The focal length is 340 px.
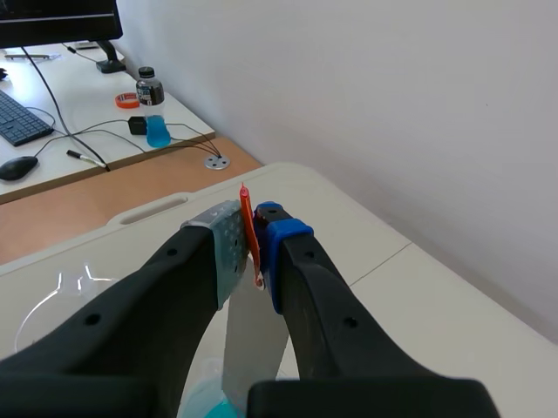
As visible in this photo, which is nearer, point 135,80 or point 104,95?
point 104,95

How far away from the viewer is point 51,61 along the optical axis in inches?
57.12

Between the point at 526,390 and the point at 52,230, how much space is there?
0.871m

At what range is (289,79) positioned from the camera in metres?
0.772

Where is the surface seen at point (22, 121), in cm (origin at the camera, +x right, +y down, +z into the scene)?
(-80.9, -26.4, 104.0)

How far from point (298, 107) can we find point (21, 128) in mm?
853

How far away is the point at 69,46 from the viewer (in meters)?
1.566

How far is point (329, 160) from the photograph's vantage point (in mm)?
771

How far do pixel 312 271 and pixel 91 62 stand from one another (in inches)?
69.37

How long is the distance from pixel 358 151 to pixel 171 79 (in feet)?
2.946

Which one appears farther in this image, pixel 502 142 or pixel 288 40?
pixel 288 40

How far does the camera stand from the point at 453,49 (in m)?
0.479

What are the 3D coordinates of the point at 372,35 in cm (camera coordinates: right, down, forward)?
(14.9, -28.9, 57.0)

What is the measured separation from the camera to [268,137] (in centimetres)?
92.0

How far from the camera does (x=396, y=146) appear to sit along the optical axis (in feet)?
2.020

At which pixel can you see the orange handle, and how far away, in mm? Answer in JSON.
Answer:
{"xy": [250, 236], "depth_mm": 125}

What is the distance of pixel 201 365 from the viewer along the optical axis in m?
0.342
